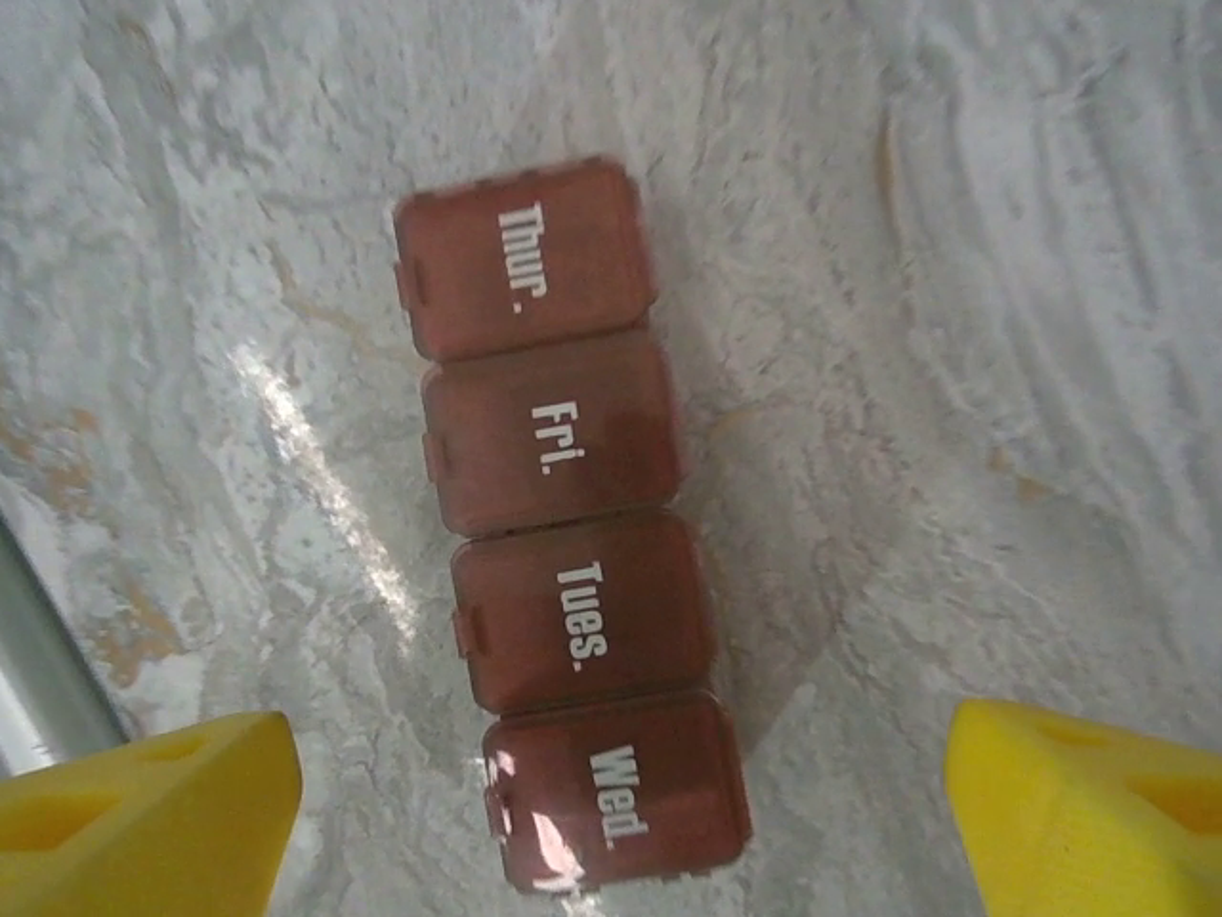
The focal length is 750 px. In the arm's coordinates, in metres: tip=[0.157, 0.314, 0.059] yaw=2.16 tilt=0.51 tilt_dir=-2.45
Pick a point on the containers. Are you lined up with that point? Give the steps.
Containers: pixel (564, 528)
Going straight down, the gripper lands at: (629, 693)
Offset right in the image: about -0.010 m
Offset up in the image: about 0.026 m
Image right, in the arm's axes = (cos(yaw), sin(yaw)) = (cos(2.16), sin(2.16)) = (-0.556, 0.831)
Image up, in the arm's axes = (-sin(yaw), cos(yaw)) = (-0.831, -0.556)
Move = offset right * image right + offset up * image up = -0.010 * (-0.556, 0.831) + 0.026 * (-0.831, -0.556) = (-0.016, -0.023) m
New position = tip + move = (0.157, 0.314) + (-0.016, -0.023) = (0.141, 0.291) m
Distance to move = sqrt((-0.016)^2 + (-0.023)^2) = 0.028 m
Lined up (within 0.02 m)? 0.028 >= 0.02, so no
